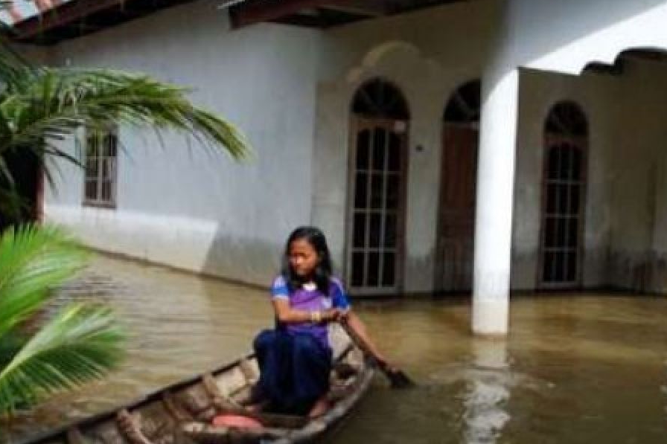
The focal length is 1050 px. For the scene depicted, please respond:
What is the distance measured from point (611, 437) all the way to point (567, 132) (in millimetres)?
8493

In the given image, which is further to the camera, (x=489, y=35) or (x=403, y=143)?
(x=403, y=143)

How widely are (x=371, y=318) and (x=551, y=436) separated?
491cm

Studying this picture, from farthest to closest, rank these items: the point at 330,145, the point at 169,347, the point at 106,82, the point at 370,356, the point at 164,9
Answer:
the point at 164,9, the point at 330,145, the point at 169,347, the point at 370,356, the point at 106,82

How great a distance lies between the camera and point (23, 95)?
5.73 metres

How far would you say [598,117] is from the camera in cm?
1490

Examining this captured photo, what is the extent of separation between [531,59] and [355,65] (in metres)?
3.02

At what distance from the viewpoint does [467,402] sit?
751 centimetres

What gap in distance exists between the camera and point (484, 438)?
654cm

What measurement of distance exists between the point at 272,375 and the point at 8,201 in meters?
1.84

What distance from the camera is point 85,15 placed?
1706 cm

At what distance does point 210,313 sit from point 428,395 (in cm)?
431

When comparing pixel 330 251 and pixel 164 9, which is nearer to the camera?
pixel 330 251

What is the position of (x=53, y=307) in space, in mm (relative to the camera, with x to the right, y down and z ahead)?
(-3019, 923, 11483)

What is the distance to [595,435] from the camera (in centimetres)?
674

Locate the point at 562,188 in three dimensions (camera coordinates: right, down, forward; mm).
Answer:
(3225, -472, 14705)

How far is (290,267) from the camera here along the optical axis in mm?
6408

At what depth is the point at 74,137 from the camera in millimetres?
6729

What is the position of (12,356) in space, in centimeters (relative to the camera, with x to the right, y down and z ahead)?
(-162, 68, 538)

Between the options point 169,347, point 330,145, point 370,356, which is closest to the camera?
point 370,356

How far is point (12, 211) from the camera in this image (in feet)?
19.7

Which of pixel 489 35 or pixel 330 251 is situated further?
pixel 330 251

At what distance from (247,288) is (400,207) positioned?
88.6 inches
